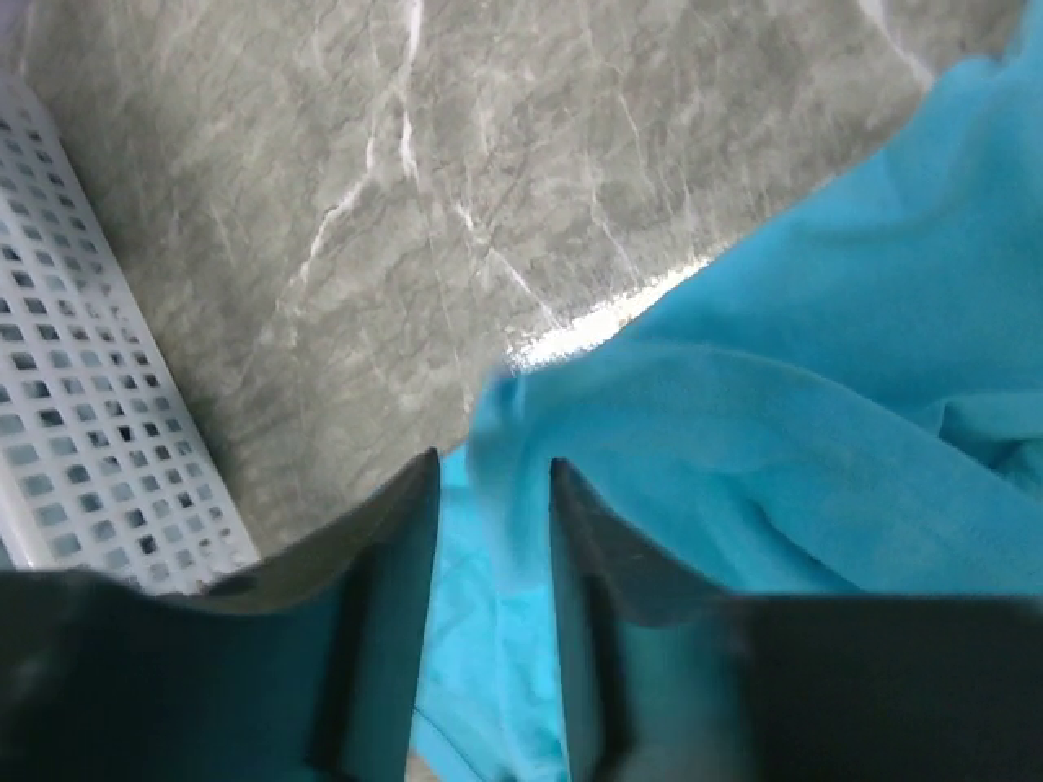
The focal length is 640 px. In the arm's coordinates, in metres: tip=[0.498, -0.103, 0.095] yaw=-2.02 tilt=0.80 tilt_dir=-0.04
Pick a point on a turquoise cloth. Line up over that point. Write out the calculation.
Turquoise cloth: at (817, 422)
Going straight down, the gripper lands at: (573, 422)
Offset right in the image ≈ 0.070 m
Offset up in the image ≈ 0.008 m
Image right, in the arm's axes = (cos(yaw), sin(yaw)) = (cos(-2.02), sin(-2.02)) = (-0.434, -0.901)
Image up, in the arm's axes = (-sin(yaw), cos(yaw)) = (0.901, -0.434)
Move = offset right * image right + offset up * image up = 0.070 * (-0.434, -0.901) + 0.008 * (0.901, -0.434) = (-0.023, -0.067) m
Goal = tip + move = (0.498, -0.103) + (-0.023, -0.067) = (0.475, -0.170) m
Distance to move = sqrt((-0.023)^2 + (-0.067)^2) = 0.071 m
Lined up before moving (within 0.02 m)? 0.071 >= 0.02, so no
